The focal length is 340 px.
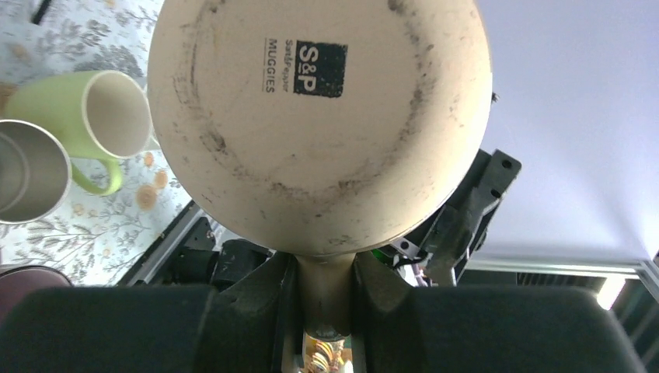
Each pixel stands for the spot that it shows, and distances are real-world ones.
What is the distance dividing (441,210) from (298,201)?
0.615 ft

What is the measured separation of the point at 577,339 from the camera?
0.03 m

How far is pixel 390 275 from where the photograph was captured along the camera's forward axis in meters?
0.09

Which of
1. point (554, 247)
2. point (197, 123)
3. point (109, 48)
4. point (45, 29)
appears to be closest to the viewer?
point (197, 123)

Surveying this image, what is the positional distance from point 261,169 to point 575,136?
0.75 metres

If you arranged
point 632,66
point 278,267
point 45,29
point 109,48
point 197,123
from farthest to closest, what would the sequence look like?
point 632,66 > point 109,48 > point 45,29 > point 278,267 > point 197,123

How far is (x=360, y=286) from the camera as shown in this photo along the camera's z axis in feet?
0.28

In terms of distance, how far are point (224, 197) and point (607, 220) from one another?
90.0 cm

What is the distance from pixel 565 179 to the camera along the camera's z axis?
0.69 meters

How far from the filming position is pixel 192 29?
7.3 centimetres

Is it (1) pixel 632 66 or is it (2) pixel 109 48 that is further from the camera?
(1) pixel 632 66

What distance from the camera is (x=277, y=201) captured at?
7.7 cm

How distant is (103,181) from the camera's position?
41.1cm

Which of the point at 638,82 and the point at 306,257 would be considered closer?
the point at 306,257

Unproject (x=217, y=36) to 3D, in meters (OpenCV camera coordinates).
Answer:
(-0.025, -0.033, 0.072)

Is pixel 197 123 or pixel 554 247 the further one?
pixel 554 247

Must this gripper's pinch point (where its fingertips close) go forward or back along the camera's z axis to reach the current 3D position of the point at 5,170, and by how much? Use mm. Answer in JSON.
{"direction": "forward", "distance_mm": 136}

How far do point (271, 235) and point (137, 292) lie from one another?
51mm

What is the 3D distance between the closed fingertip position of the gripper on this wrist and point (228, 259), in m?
0.39

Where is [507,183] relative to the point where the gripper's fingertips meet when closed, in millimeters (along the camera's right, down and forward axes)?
(119, -23, 71)

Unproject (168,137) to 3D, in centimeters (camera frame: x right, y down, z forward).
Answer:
(-3.9, -1.2, 8.0)

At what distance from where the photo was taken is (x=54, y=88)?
0.919ft

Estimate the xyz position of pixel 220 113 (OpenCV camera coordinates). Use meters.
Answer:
(-0.025, -0.017, 0.074)

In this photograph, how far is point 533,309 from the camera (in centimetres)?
3.2

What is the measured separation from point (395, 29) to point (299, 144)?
31 mm

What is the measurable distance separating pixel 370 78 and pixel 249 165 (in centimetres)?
3.3

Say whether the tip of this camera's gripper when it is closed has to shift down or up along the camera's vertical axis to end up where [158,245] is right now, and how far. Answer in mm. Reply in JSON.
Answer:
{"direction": "down", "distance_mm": 67}
